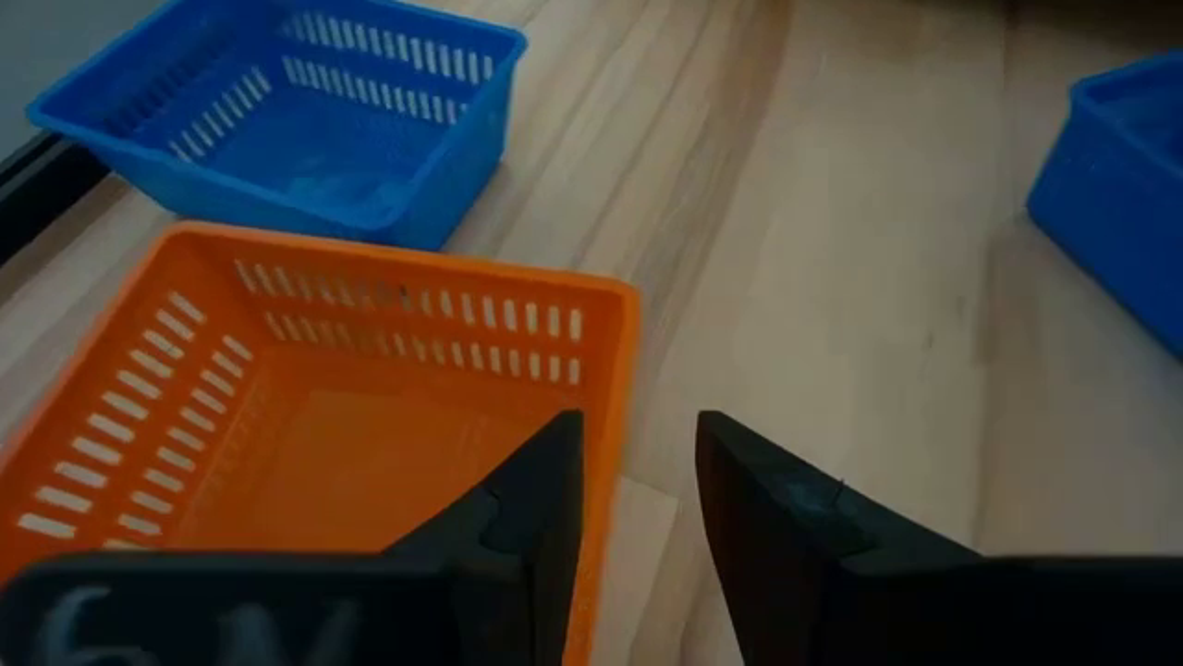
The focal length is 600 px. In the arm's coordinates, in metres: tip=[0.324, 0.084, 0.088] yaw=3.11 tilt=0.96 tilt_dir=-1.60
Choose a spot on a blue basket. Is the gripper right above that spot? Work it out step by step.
Blue basket: at (302, 117)
Spot straight below the gripper: (629, 574)
Error right in the picture ≈ -0.155 m
Error up in the picture ≈ 0.210 m
Picture right, in the arm's axes = (cos(yaw), sin(yaw)) = (cos(3.11), sin(3.11)) = (-1.000, 0.032)
Picture up, in the arm's axes = (-sin(yaw), cos(yaw)) = (-0.032, -1.000)
Move = error right × picture right + error up × picture up = -0.155 × (-1.000, 0.032) + 0.210 × (-0.032, -1.000) = (0.148, -0.215) m
Target = tip + move = (0.324, 0.084) + (0.148, -0.215) = (0.472, -0.131) m
Length of the move = √(0.148² + (-0.215)²) = 0.261 m
Lined up (within 0.02 m)? 0.261 ≥ 0.02, so no
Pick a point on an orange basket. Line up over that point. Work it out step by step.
Orange basket: at (309, 378)
Spot straight below the gripper: (629, 574)
Error right in the picture ≈ -0.117 m
Error up in the picture ≈ 0.067 m
Picture right, in the arm's axes = (cos(yaw), sin(yaw)) = (cos(3.11), sin(3.11)) = (-1.000, 0.032)
Picture up, in the arm's axes = (-sin(yaw), cos(yaw)) = (-0.032, -1.000)
Move = error right × picture right + error up × picture up = -0.117 × (-1.000, 0.032) + 0.067 × (-0.032, -1.000) = (0.115, -0.071) m
Target = tip + move = (0.324, 0.084) + (0.115, -0.071) = (0.439, 0.013) m
Length of the move = √(0.115² + (-0.071)²) = 0.135 m
Lined up before moving (within 0.02 m)? 0.135 ≥ 0.02, so no
